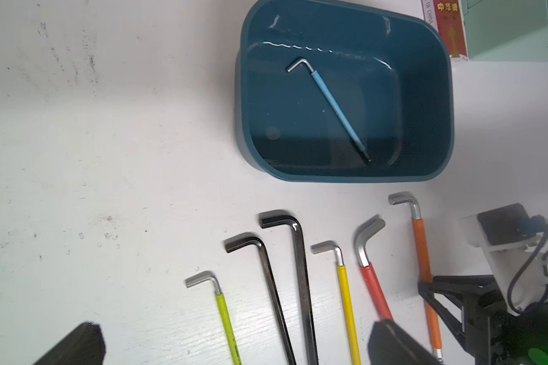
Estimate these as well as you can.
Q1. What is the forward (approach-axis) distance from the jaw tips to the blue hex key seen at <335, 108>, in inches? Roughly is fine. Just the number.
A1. 11

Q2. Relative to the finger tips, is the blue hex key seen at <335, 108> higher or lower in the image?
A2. higher

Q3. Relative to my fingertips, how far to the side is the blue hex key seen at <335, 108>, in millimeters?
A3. right: 116

